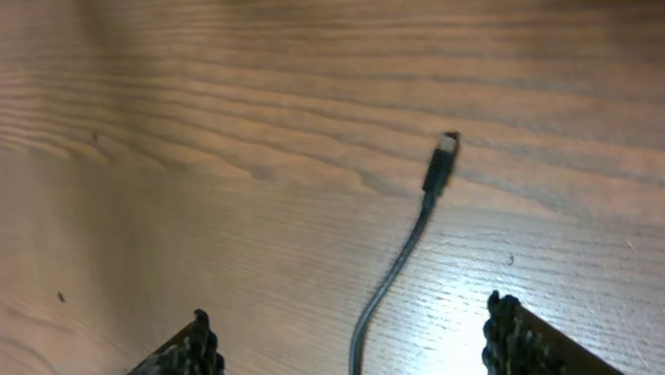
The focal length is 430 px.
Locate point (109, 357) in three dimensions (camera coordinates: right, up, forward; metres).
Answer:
(-0.213, -0.162, 0.406)

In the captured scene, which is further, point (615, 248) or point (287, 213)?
point (287, 213)

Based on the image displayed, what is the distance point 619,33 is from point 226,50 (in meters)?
0.22

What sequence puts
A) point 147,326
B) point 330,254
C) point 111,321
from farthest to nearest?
1. point 111,321
2. point 147,326
3. point 330,254

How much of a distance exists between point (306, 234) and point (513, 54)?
152 mm

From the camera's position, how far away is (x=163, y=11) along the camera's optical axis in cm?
30.6

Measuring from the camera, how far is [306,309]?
0.896ft

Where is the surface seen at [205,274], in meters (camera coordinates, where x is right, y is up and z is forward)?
(-0.094, -0.065, 0.319)

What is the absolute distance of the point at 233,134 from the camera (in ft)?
0.94

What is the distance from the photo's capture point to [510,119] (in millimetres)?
196

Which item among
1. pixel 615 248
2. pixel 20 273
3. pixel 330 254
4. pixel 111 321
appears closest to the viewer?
pixel 615 248

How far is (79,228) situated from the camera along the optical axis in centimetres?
40.3

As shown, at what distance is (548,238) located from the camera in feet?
0.64

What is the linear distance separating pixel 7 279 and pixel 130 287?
0.797 ft

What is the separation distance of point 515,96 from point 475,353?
0.428ft

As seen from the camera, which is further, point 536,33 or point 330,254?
point 330,254

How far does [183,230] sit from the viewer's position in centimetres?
32.6

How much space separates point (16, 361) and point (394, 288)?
1.731ft

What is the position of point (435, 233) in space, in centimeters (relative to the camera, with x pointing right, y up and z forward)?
(5.4, -2.4, 22.2)

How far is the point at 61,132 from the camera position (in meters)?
0.40

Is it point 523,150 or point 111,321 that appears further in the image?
point 111,321

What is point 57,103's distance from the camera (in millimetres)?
394

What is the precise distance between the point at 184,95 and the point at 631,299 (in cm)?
28.9
